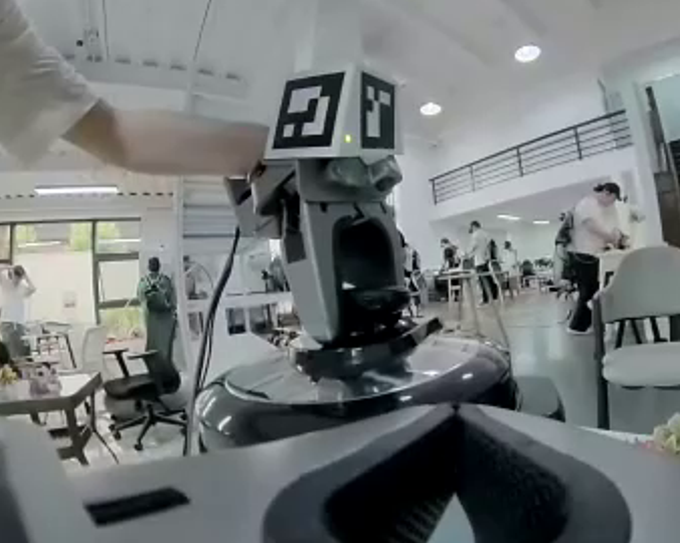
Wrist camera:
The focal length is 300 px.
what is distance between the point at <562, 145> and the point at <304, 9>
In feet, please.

Around 19.5 ft

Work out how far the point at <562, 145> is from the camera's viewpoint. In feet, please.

Around 15.6 ft

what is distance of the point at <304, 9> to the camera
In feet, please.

Around 4.3 ft

